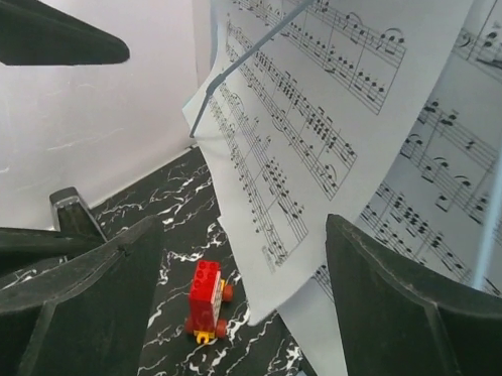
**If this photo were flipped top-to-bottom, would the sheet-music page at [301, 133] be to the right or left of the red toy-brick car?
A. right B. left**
A

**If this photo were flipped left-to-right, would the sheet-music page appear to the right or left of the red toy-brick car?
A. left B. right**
A

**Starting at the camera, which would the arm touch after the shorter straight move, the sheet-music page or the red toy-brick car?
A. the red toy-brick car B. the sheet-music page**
B

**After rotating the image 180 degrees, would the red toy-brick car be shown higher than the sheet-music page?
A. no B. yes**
B

